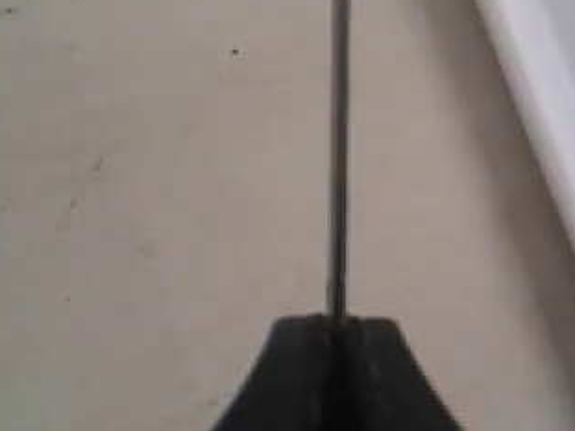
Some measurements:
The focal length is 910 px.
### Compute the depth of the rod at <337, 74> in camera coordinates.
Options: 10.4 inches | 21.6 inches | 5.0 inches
10.4 inches

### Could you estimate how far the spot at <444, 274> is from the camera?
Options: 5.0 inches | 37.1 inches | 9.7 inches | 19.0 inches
9.7 inches

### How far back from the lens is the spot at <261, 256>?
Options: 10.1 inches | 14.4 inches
10.1 inches

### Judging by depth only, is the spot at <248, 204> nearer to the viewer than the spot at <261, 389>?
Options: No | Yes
No

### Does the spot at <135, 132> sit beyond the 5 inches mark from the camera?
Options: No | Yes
Yes

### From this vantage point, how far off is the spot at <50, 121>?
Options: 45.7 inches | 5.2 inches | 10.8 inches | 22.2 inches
10.8 inches

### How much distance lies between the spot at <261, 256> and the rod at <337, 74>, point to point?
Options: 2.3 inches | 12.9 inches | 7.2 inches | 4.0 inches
2.3 inches

